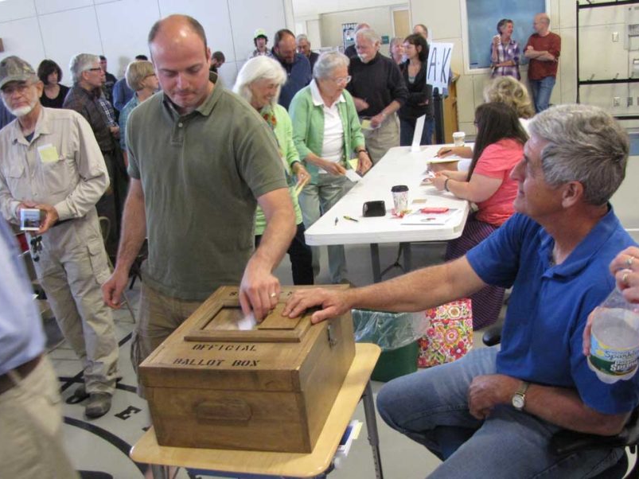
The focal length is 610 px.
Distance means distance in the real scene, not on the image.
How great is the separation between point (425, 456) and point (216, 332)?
1.40 m

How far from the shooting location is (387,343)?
2.98 m

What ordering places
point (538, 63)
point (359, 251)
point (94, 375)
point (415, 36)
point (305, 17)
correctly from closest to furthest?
point (94, 375) < point (359, 251) < point (415, 36) < point (538, 63) < point (305, 17)

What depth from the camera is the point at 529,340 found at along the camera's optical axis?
1.67m

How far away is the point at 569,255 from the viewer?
5.21 feet

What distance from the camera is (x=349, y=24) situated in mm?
13143

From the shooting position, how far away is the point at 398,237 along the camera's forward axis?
2.84 metres

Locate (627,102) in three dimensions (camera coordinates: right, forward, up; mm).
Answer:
(4235, 8426, 1888)

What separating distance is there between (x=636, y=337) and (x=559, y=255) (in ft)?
1.16

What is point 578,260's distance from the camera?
1.54 metres

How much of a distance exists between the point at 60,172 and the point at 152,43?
4.04ft

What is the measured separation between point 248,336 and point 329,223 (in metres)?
1.68

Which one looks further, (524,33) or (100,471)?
(524,33)

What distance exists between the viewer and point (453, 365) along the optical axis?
6.37 feet

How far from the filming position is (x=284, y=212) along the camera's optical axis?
187cm

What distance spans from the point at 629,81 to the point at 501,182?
578 cm

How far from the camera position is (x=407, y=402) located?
1.89 meters

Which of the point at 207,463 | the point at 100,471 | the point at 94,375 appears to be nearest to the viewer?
the point at 207,463

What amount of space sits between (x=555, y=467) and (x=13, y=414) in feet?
4.22

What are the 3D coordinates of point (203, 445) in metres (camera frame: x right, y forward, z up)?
(-0.28, 1.44, -0.49)

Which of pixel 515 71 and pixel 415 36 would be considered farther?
pixel 515 71

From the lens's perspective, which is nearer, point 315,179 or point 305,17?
point 315,179

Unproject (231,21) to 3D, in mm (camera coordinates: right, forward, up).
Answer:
(-1269, 8796, 3164)
